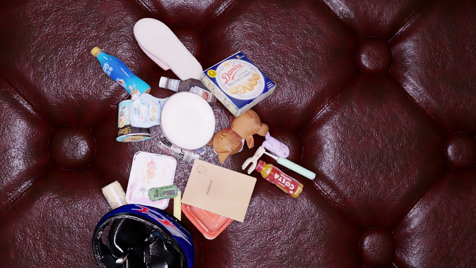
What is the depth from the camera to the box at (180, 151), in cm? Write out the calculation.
Opposite edges: (157, 144), (202, 157)
Physical size across the view ≈ 15.7 cm
Size in pixels = √((202 − 157)² + (157 − 144)²) = 47 px
Focal length ≈ 340 px
Distance = focal length × physical size / size in pixels = 340 × 15.7 / 47 = 113.6 cm
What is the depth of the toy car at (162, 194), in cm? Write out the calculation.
Opposite edges: (148, 194), (179, 190)
Physical size across the view ≈ 9.8 cm
Size in pixels = √((179 − 148)² + (194 − 190)²) = 31 px
Distance = focal length × physical size / size in pixels = 340 × 9.8 / 31 = 107.5 cm
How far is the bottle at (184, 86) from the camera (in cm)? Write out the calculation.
Opposite edges: (160, 78), (216, 99)
Physical size across the view ≈ 20.1 cm
Size in pixels = √((216 − 160)² + (99 − 78)²) = 60 px
Distance = focal length × physical size / size in pixels = 340 × 20.1 / 60 = 113.9 cm
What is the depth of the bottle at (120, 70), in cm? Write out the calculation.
Opposite edges: (93, 48), (148, 93)
Physical size across the view ≈ 23.3 cm
Size in pixels = √((148 − 93)² + (93 − 48)²) = 71 px
Distance = focal length × physical size / size in pixels = 340 × 23.3 / 71 = 111.6 cm
